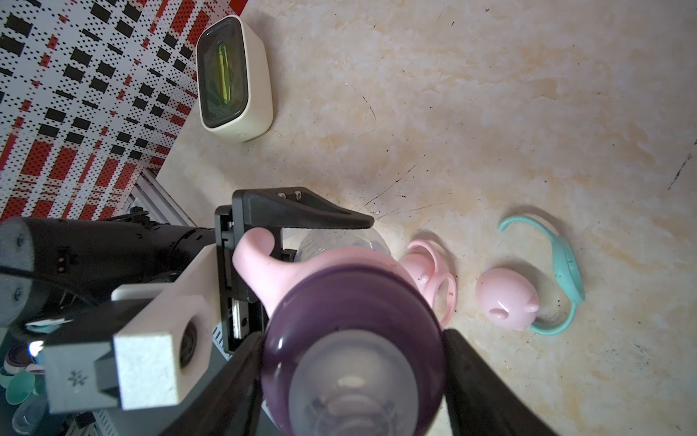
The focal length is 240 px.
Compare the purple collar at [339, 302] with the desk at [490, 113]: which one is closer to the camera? purple collar
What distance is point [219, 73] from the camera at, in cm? 44.2
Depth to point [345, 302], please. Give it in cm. 8.7
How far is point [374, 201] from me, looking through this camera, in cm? 39.7
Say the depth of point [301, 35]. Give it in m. 0.476
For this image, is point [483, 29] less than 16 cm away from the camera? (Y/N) N
